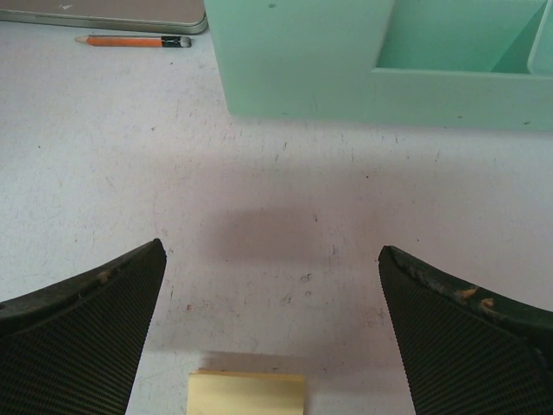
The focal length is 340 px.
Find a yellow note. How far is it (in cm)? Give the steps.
Location: (216, 392)
Endpoints: (188, 392), (304, 392)
Span in the image = 304 - 188 = 116 px
True span ~ 5.1 cm
Distance = focal length * true span / span in the image = 340 * 5.1 / 116 = 14.9 cm
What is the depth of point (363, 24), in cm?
15.3
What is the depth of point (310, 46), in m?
0.17
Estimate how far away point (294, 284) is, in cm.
17.9
